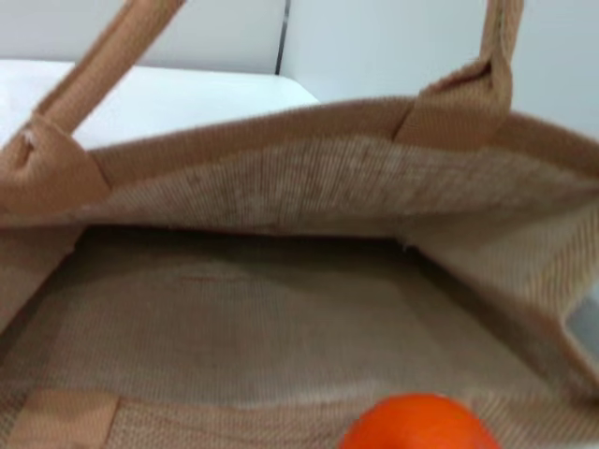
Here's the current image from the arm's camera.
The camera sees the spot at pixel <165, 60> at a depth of 29.1 inches.
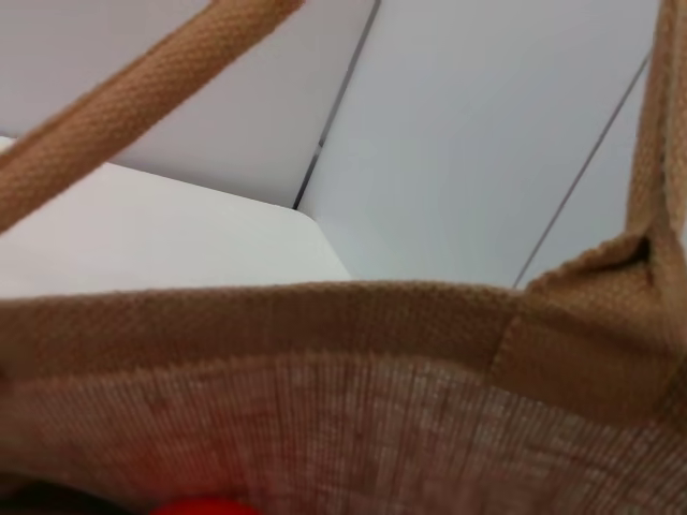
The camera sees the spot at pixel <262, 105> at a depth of 28.6 inches.
